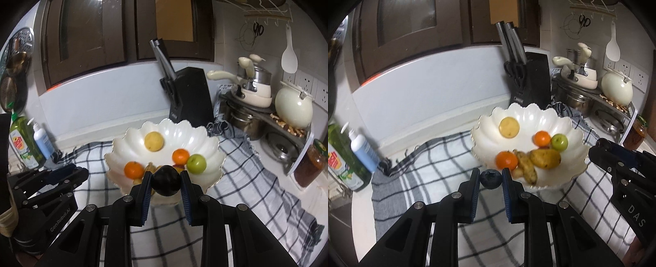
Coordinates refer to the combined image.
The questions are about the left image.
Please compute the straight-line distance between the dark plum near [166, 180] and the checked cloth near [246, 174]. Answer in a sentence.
The distance from the dark plum near [166, 180] to the checked cloth near [246, 174] is 292 millimetres.
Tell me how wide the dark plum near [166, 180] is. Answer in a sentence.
To grasp the dark plum near [166, 180], the gripper must open about 28 millimetres.
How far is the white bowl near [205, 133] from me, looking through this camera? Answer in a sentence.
The picture puts the white bowl near [205, 133] at a depth of 353 millimetres.
